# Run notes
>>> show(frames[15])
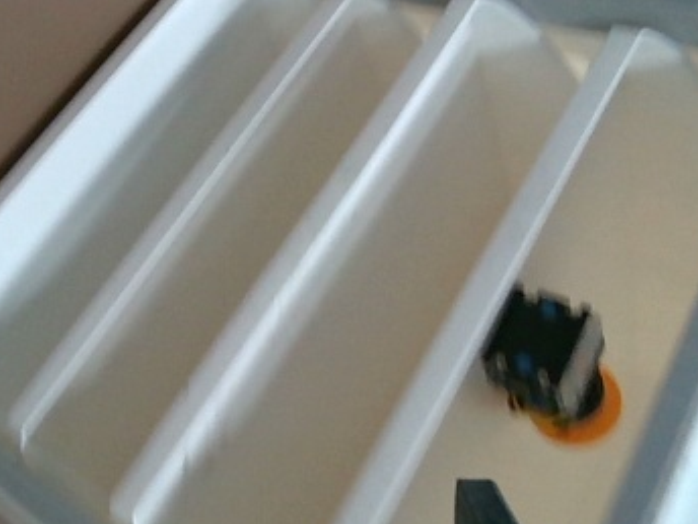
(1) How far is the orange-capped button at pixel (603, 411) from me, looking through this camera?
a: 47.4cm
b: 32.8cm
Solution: b
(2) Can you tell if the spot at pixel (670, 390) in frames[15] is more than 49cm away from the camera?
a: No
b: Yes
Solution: a
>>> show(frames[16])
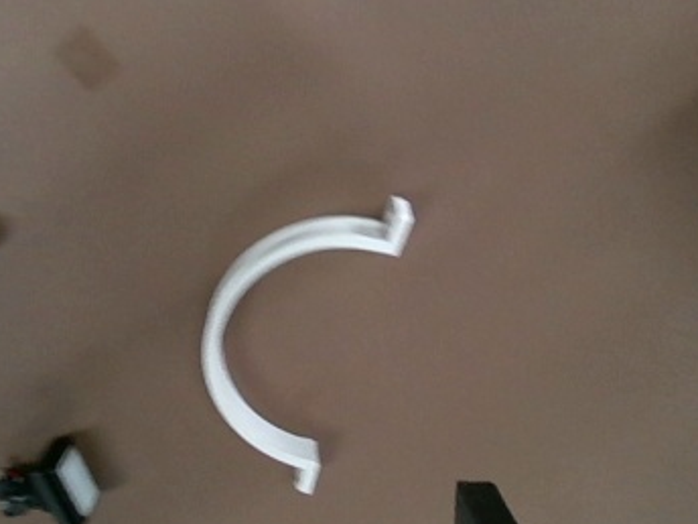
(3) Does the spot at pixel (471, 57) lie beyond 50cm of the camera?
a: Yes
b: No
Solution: b
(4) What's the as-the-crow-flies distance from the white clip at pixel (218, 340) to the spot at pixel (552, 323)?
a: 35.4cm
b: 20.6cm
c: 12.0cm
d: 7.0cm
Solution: b
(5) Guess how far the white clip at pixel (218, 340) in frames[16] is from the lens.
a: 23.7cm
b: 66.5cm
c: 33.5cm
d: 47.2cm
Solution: d
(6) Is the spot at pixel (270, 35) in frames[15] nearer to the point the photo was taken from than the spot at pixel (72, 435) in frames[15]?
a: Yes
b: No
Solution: b
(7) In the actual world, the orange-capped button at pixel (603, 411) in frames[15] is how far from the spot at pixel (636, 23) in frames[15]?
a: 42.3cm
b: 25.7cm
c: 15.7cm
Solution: c
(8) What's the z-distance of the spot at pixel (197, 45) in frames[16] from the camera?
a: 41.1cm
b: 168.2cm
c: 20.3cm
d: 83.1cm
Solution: a
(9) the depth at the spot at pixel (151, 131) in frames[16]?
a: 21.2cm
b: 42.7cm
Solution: b
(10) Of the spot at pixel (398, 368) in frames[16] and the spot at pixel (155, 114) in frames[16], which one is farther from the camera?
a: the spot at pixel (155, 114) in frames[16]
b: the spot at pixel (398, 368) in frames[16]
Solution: b
